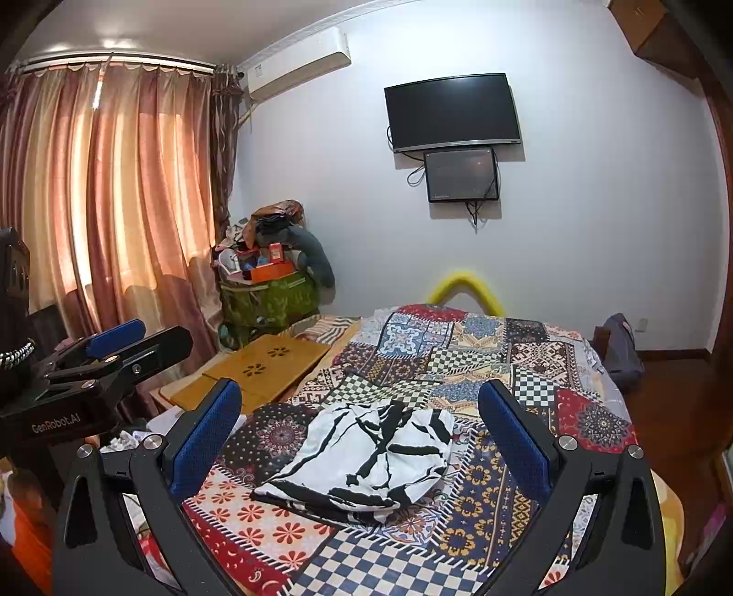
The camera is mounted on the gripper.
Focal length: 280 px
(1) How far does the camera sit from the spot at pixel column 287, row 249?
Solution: approximately 1.77 m
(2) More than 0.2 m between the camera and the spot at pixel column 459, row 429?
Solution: yes
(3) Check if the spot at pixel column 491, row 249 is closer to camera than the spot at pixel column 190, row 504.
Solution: no
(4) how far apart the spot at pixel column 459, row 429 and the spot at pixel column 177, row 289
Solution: approximately 1.76 m
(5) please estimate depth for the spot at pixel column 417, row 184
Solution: approximately 1.53 m
